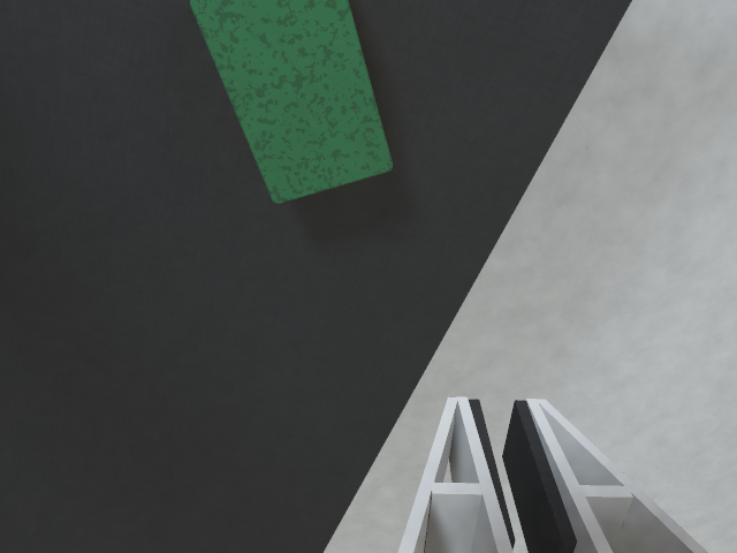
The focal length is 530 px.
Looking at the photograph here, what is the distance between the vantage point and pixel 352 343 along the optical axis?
41.3cm

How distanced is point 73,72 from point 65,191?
0.076m

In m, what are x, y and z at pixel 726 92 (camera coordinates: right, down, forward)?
(0.646, -0.332, 0.954)

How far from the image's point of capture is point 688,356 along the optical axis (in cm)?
130.0

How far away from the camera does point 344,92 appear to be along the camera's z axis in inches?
10.69

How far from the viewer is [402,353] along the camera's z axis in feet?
1.383

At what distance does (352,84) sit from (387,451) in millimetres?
1278

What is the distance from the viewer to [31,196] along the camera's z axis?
33.2 cm

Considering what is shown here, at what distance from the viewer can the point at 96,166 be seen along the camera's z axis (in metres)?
0.325

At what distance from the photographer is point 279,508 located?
518 millimetres

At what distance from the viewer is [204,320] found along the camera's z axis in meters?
0.392

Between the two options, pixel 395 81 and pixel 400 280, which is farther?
pixel 400 280

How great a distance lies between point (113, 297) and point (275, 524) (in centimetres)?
29.5

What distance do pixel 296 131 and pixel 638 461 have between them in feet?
5.219

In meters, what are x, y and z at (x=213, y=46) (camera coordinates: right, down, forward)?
(-0.075, -0.111, 0.256)

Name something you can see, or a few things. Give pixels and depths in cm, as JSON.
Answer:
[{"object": "sponge", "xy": [297, 91], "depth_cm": 27.0}]

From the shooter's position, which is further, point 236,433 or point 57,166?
point 236,433

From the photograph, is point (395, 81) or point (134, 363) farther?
point (134, 363)
